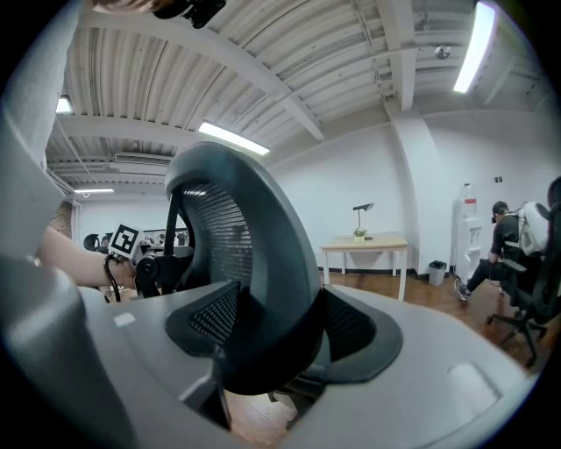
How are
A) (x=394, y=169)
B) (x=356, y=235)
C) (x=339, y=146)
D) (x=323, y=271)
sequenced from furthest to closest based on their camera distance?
(x=323, y=271), (x=339, y=146), (x=394, y=169), (x=356, y=235)

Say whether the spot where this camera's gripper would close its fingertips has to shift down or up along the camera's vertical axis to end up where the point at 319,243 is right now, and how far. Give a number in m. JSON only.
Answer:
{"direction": "down", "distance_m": 0.407}

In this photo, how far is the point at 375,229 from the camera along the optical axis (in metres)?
1.973

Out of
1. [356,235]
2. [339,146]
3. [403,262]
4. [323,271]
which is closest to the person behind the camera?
[403,262]

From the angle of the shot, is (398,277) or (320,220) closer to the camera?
(398,277)

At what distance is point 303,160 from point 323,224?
1.465 metres

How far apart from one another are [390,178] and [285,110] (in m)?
2.096

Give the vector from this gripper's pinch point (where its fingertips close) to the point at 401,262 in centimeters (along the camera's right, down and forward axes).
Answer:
(125.9, 38.8, 97.1)

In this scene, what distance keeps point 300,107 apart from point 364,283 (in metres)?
2.839

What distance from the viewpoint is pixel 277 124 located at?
2229 millimetres

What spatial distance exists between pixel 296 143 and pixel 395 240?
103.19 inches

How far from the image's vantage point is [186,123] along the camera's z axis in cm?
165.2

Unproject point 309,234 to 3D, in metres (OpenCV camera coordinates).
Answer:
(0.574, 0.291, 2.734)

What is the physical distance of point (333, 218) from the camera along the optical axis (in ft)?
7.961

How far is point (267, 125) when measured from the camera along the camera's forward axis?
7.296ft

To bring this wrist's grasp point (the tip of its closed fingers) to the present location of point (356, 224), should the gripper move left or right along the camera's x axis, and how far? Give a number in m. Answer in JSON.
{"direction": "right", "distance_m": 1.315}

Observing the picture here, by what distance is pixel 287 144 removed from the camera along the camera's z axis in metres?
2.827

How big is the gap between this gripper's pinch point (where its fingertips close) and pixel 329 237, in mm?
2565

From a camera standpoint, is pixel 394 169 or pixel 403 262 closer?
pixel 403 262

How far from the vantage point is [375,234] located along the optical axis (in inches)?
71.57

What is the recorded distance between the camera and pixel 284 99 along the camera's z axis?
50.12 inches

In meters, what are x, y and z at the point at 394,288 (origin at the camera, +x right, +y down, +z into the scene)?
(1.565, 0.947, 1.415)

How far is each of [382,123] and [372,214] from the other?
1.622 metres

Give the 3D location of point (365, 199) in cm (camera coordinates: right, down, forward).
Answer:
(142.7, -36.7, 206.3)

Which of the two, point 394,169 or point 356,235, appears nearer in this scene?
point 356,235

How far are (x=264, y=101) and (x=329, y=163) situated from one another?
5.241 feet

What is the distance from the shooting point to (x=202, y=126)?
4.189ft
